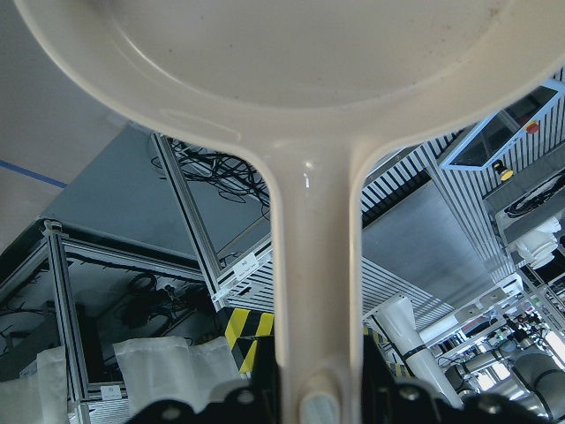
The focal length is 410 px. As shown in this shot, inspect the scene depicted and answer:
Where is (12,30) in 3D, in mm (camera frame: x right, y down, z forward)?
(-310, -208, 465)

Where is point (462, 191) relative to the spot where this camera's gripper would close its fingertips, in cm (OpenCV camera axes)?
(42.8, -10.9, 85.6)

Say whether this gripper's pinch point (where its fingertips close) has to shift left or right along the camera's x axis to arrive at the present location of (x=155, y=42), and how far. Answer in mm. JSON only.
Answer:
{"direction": "left", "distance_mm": 61}

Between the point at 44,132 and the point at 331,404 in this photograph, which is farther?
the point at 44,132

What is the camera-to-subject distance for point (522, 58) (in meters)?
0.14

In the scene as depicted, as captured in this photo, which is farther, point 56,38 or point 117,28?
point 117,28

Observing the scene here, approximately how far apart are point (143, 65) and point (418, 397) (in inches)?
5.79

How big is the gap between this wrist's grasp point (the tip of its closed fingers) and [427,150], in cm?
82.4

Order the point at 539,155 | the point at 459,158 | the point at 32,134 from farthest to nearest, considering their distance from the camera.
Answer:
the point at 539,155 > the point at 459,158 > the point at 32,134

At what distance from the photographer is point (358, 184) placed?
0.428ft

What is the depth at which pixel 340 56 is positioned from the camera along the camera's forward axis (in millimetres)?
155

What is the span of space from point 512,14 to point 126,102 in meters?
0.14

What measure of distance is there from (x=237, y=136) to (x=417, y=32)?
3.04 inches

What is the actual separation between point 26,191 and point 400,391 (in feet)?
2.27

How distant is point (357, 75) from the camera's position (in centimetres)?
15.6

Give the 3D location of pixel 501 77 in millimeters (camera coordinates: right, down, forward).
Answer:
(73, -45, 138)

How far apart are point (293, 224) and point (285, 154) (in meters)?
0.02

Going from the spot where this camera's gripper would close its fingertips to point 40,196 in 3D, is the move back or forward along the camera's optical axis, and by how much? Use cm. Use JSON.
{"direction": "forward", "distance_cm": 49.9}

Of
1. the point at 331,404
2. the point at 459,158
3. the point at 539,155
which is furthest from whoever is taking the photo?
the point at 539,155

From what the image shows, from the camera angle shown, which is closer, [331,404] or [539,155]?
[331,404]

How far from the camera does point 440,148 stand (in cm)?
91.7

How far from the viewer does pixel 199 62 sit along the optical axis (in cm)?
15.8

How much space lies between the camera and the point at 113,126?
613mm

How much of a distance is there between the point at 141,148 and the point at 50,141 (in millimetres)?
1162

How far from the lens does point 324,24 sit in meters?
0.15

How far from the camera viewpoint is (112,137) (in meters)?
0.63

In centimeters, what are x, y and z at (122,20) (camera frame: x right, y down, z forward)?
(-6.2, -7.3, 15.7)
